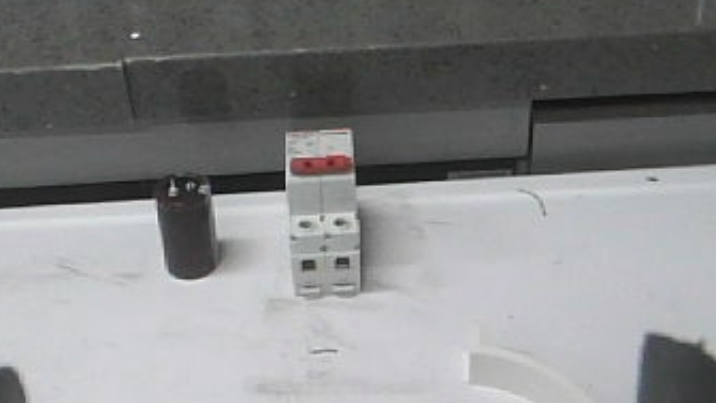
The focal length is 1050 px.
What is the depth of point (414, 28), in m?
0.579
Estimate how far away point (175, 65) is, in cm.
56.8
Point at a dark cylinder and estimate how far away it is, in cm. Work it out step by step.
Pixel: (182, 195)
Edges: (180, 176), (193, 278)
Apparent span = √((193 - 180)² + (278 - 176)²) = 103 px
Actual span ≈ 5.6 cm
Distance from the camera = focal length × actual span / apparent span = 1050 × 5.6 / 103 = 57.1 cm
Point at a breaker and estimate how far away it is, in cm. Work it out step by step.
Pixel: (318, 156)
Edges: (318, 130), (328, 294)
Apparent span = √((328 - 318)² + (294 - 130)²) = 164 px
Actual span ≈ 8.4 cm
Distance from the camera = focal length × actual span / apparent span = 1050 × 8.4 / 164 = 53.8 cm
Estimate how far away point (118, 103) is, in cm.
57.8
